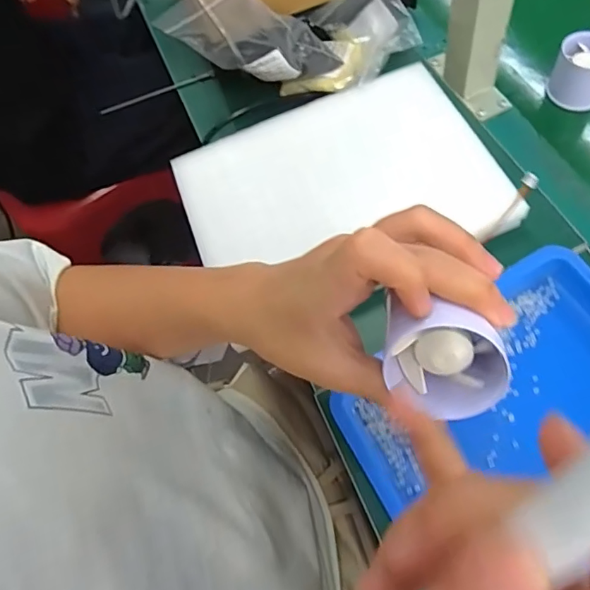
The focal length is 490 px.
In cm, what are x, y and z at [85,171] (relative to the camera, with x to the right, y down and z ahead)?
(-34.8, -21.8, 87.5)

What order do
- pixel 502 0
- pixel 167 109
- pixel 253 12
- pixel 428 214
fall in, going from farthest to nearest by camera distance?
pixel 167 109 > pixel 253 12 > pixel 502 0 > pixel 428 214

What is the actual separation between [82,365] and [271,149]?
259mm

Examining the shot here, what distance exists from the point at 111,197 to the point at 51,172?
10.0cm

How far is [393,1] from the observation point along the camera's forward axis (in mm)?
450

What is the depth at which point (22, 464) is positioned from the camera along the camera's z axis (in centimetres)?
22.4

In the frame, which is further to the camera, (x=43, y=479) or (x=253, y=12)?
(x=253, y=12)

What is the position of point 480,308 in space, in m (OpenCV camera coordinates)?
(0.076, 0.004, 0.192)

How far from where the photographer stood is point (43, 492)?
225mm

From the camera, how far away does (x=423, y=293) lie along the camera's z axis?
7.40 inches

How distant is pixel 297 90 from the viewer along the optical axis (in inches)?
19.34

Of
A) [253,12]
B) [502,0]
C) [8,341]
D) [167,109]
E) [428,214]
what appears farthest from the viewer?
[167,109]

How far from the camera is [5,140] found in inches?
32.44

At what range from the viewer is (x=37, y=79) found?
0.759m

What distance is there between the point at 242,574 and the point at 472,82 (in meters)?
0.445

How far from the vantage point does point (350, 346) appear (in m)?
0.226

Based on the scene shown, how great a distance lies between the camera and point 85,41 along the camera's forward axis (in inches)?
29.90

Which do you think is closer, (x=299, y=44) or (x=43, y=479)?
(x=43, y=479)

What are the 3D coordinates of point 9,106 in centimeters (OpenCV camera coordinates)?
(-43.0, -29.5, 79.1)

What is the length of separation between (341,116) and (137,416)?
29.9 centimetres

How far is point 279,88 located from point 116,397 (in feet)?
1.136

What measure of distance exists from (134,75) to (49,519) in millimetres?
721

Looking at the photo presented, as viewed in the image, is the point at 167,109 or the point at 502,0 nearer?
the point at 502,0
